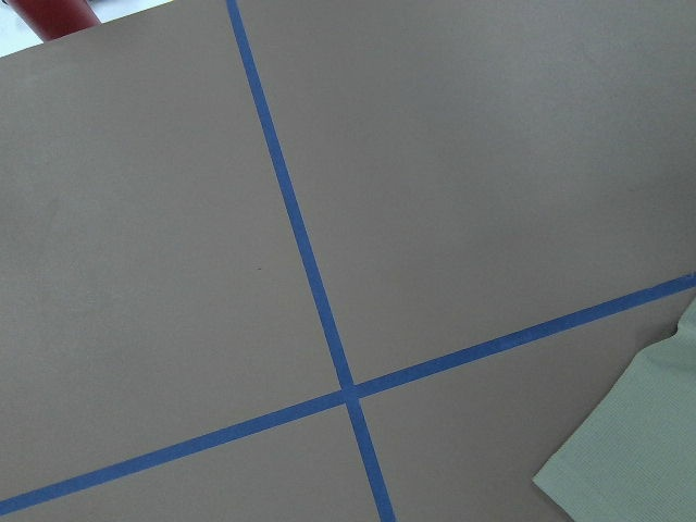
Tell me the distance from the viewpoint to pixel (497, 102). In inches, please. Its depth is about 16.8 inches.
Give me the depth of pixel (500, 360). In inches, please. I'd say 14.4 inches.
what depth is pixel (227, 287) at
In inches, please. Approximately 15.7 inches.
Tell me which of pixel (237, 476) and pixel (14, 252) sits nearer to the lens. Pixel (237, 476), it seems.
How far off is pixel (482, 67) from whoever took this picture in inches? The depth is 17.2 inches.
